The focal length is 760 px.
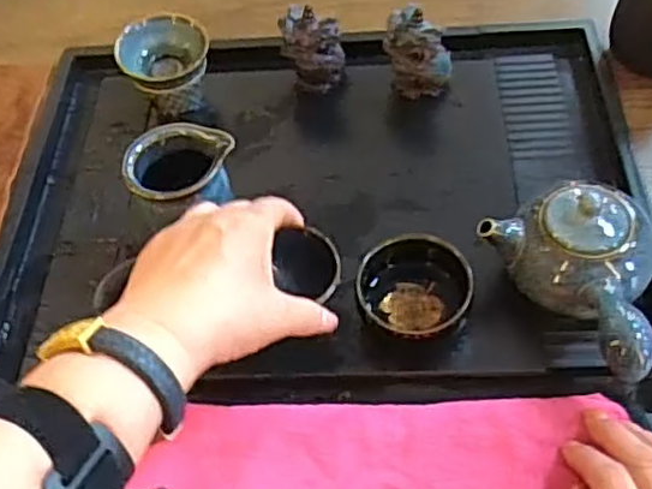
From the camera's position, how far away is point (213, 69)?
66.1 cm

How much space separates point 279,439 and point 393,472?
0.231 feet

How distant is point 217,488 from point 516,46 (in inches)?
18.31

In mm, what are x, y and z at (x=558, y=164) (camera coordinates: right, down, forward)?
(180, -62, 583)

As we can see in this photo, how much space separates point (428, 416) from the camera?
45.1 cm

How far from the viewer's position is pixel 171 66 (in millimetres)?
645

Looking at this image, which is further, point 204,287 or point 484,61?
point 484,61

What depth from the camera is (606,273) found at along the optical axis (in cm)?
47.2

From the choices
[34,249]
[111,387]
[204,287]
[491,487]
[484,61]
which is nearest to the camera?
[111,387]

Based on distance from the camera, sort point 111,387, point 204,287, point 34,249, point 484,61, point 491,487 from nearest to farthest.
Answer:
1. point 111,387
2. point 204,287
3. point 491,487
4. point 34,249
5. point 484,61

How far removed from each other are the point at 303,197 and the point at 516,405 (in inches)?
8.82

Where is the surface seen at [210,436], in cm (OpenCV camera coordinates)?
(-6.9, 11.5, 45.4)

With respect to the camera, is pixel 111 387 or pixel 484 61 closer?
pixel 111 387

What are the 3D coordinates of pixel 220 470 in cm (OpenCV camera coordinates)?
(-6.2, 13.2, 44.2)

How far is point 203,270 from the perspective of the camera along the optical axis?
376mm

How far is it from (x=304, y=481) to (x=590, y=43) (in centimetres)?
44.4

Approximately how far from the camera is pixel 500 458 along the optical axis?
1.416 feet

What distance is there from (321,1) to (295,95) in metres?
0.122

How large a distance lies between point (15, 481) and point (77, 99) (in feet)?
1.557

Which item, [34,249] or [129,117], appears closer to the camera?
[34,249]

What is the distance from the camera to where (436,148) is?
0.639m

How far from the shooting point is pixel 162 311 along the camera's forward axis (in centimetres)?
35.5

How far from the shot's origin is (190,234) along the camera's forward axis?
40.3cm
